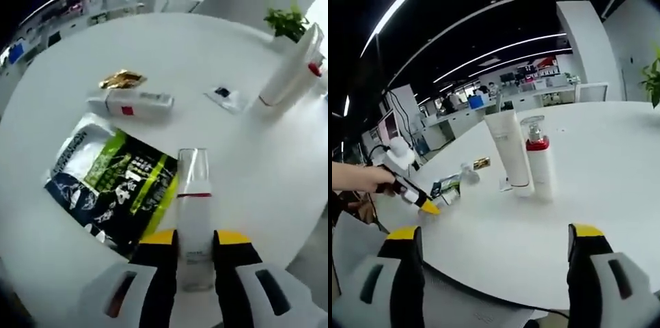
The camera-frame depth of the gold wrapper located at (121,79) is twenty-two centimetres.
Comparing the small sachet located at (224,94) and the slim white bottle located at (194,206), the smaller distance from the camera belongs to the slim white bottle.
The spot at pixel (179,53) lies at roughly twenty-six centimetres from the camera.
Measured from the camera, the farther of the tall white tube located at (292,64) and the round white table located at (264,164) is the round white table.
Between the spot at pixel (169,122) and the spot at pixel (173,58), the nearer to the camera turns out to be the spot at pixel (169,122).
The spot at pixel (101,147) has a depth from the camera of sixteen centimetres.
